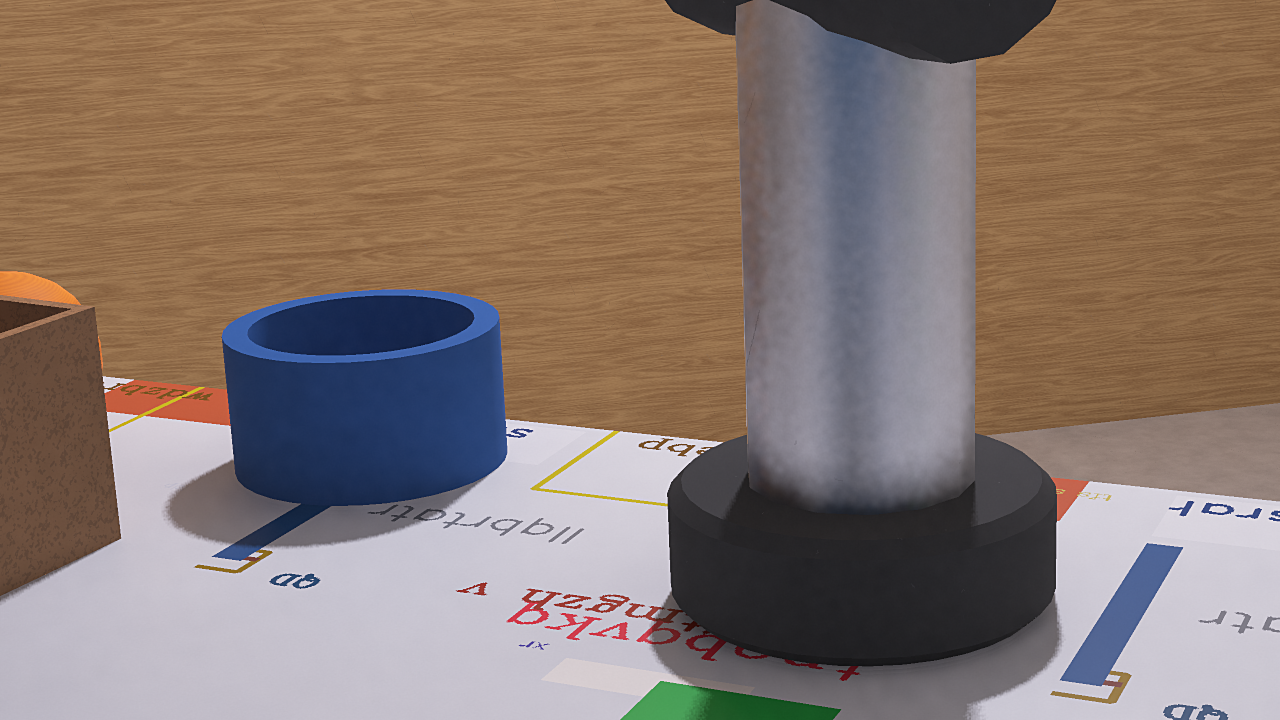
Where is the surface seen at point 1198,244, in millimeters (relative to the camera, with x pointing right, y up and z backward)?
(956, 198, -3697)

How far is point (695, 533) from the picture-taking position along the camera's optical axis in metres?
0.575

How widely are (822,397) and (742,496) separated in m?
0.041

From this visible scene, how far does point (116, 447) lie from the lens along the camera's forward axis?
0.764 metres

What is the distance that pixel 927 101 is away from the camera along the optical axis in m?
0.543

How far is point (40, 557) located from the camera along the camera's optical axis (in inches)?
25.41

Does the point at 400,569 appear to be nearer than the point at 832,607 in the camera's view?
No

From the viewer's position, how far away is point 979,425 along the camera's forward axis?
3.700m

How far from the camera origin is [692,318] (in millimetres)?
3538

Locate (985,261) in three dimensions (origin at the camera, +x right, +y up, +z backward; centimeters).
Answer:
(57.9, 16.5, -362.1)

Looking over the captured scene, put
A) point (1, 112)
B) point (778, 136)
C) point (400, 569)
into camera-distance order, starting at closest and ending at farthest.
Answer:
point (778, 136), point (400, 569), point (1, 112)

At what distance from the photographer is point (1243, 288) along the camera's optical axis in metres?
3.737

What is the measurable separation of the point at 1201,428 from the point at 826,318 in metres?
3.272

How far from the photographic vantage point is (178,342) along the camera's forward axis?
336.8 cm

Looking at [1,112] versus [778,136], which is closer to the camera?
[778,136]

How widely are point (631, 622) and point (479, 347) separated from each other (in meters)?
0.144

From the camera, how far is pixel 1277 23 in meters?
3.619

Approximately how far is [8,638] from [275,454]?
0.122 meters

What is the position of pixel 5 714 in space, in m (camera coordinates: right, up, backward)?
(-0.163, -0.091, -0.554)

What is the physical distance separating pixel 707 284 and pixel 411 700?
2.988 m

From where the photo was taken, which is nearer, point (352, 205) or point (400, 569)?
point (400, 569)

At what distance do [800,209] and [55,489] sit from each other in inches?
9.81

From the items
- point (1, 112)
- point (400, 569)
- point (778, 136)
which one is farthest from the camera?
point (1, 112)
